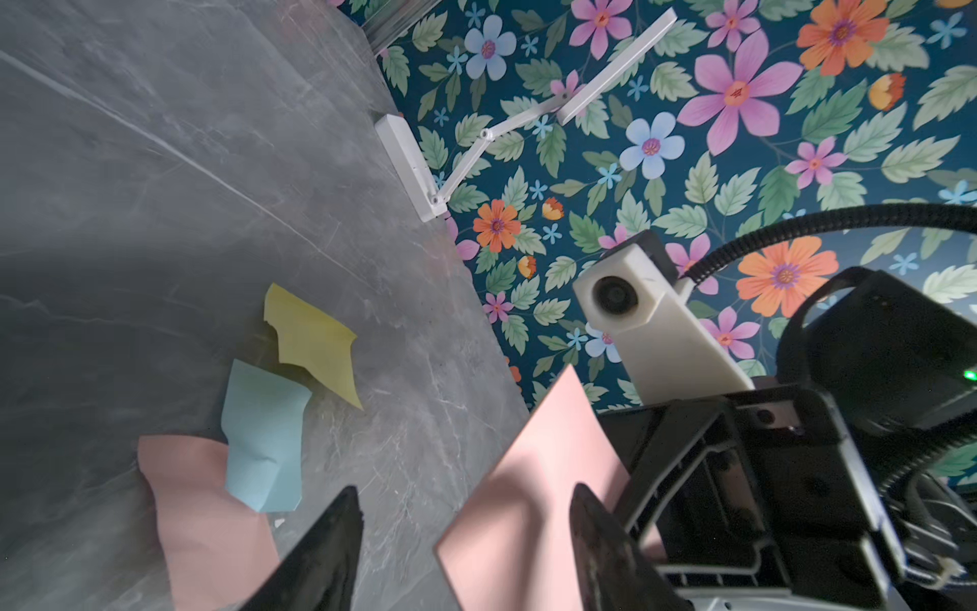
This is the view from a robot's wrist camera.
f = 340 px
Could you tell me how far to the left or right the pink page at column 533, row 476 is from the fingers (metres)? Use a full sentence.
The lateral move that lines the hand up with the pink page at column 533, row 476 is 0.017 m right.
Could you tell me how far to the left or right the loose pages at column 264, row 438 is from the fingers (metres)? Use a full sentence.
The lateral move that lines the hand up with the loose pages at column 264, row 438 is 0.120 m left.
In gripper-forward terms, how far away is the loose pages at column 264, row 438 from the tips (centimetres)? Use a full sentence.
In the pointing direction, the distance still to close between the jaws and the loose pages at column 264, row 438 is 8.2 cm.
